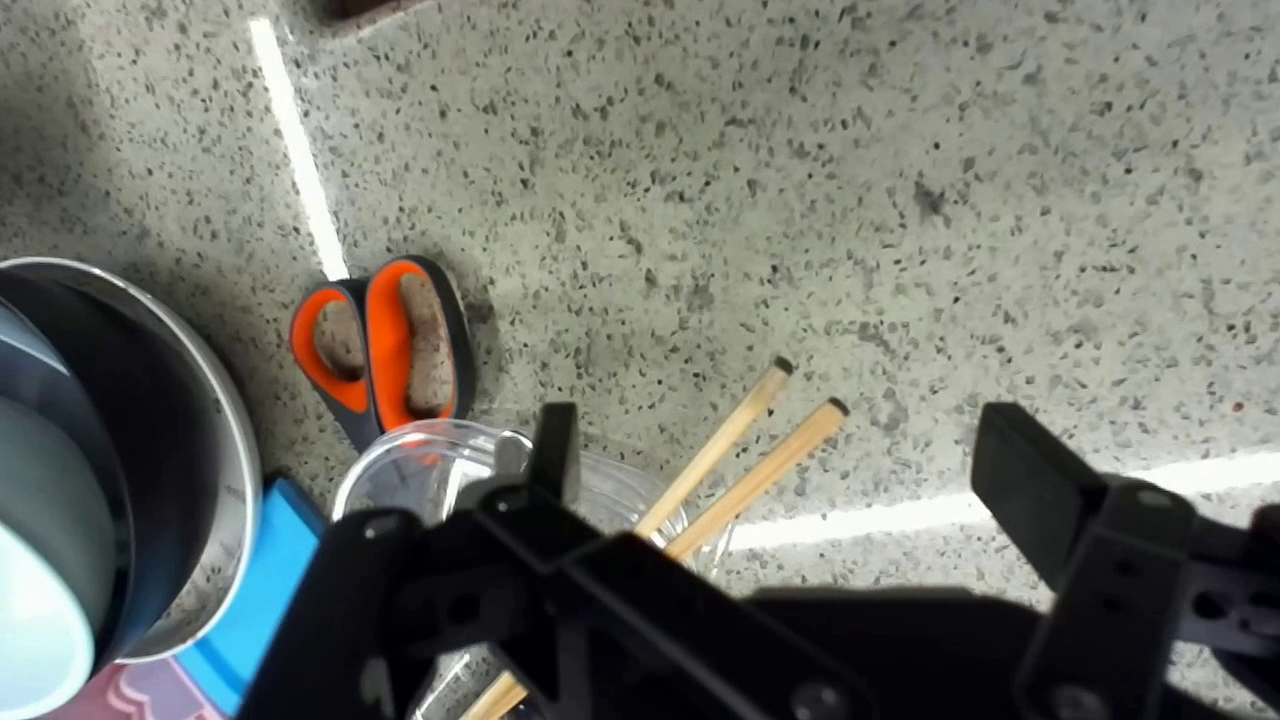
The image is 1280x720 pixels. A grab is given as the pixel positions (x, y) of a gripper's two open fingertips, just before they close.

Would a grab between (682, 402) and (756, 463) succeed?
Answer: Yes

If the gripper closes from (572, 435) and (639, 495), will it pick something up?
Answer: No

